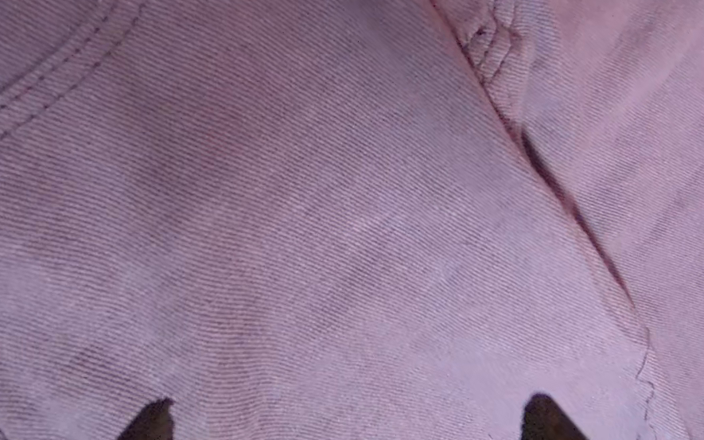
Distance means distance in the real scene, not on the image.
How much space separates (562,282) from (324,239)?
0.119 m

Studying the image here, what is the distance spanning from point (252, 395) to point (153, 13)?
11.9 centimetres

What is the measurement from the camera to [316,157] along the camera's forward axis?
176 millimetres

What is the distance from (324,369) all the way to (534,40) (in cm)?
13.9

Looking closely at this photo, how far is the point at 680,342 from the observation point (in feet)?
1.001

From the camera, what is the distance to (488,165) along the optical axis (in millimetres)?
208

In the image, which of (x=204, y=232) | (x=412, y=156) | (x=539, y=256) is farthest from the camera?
(x=539, y=256)

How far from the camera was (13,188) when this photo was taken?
140mm

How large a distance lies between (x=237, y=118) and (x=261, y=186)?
0.072ft

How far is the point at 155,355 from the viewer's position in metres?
0.172

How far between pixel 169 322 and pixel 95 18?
8.7cm

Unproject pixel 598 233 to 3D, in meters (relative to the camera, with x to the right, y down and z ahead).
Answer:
(0.112, 0.004, 0.248)

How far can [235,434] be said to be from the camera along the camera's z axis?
0.192m

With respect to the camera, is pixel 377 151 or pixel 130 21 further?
pixel 377 151

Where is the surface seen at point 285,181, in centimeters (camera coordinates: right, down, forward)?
(-2.2, -1.3, 17.4)

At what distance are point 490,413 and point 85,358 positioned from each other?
0.163 meters

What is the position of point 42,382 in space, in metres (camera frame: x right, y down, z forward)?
(-0.087, 0.041, 0.160)

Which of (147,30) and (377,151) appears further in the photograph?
(377,151)

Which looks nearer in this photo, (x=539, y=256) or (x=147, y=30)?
(x=147, y=30)

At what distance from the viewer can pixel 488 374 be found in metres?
0.237

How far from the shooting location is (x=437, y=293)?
0.697 feet

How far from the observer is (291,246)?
181 millimetres

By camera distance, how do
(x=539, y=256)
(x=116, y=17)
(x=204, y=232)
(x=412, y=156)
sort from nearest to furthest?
1. (x=116, y=17)
2. (x=204, y=232)
3. (x=412, y=156)
4. (x=539, y=256)
